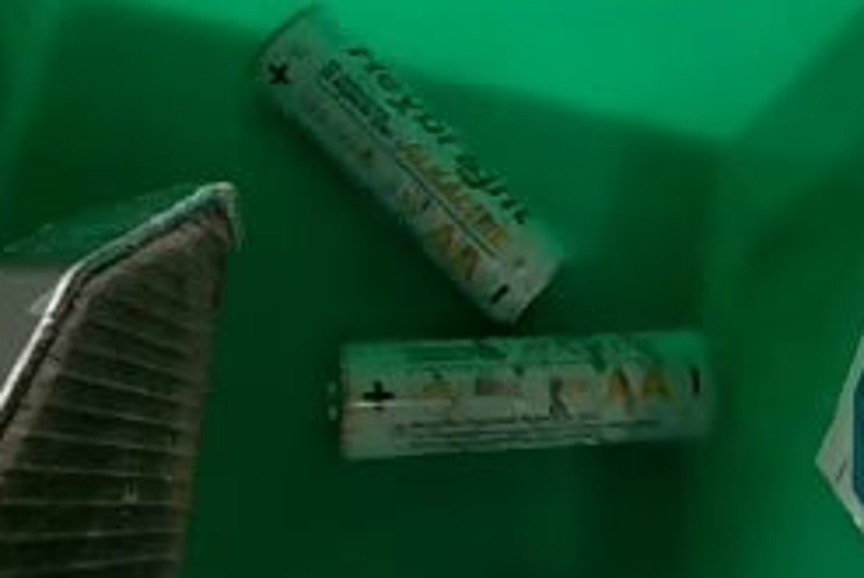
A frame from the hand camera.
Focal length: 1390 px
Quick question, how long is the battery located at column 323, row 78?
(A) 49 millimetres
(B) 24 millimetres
(A) 49 millimetres
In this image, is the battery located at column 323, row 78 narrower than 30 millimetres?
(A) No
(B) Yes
(B) Yes
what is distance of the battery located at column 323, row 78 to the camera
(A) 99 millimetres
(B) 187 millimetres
(B) 187 millimetres
